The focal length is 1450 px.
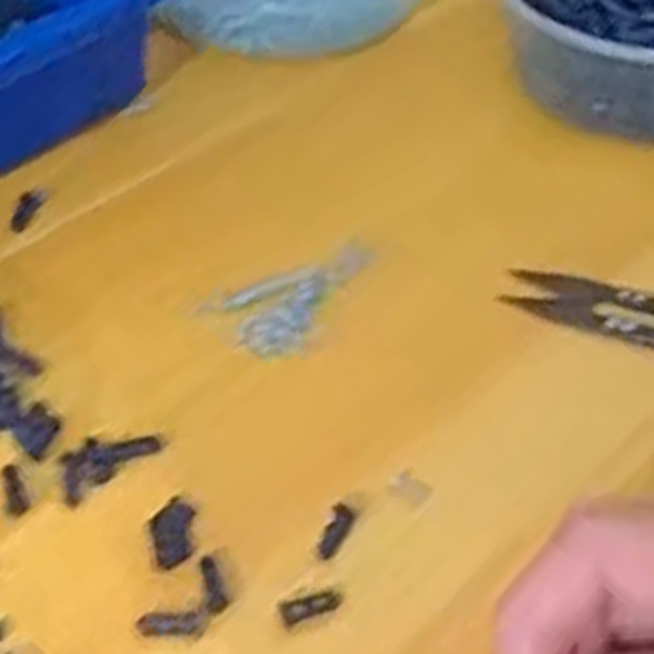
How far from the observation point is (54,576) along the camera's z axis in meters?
0.40

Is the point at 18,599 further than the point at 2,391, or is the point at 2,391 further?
the point at 2,391

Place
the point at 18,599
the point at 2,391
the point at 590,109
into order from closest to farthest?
1. the point at 18,599
2. the point at 2,391
3. the point at 590,109

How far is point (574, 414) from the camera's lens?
17.31 inches

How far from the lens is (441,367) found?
1.487ft

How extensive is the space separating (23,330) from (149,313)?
0.04m

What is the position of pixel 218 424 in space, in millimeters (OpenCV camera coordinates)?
(-32, 28, 435)

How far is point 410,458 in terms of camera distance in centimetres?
42.7

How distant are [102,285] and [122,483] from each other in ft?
0.29

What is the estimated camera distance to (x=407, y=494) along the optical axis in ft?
1.36

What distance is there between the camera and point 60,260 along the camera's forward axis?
0.49 metres

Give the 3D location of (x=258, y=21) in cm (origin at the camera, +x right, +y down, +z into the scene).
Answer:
(-2.7, -12.1, 56.7)

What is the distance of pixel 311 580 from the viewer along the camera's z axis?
0.40 meters

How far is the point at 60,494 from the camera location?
1.370ft

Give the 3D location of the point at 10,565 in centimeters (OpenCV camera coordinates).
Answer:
(-8.5, 6.4, 40.0)

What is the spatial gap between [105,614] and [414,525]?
87 mm

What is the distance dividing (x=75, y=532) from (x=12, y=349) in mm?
78

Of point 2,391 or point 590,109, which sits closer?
point 2,391

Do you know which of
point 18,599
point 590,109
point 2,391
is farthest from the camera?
point 590,109

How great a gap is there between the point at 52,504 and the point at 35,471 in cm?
1.5

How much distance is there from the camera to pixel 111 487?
419 mm

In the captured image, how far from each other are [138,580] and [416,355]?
4.51 inches
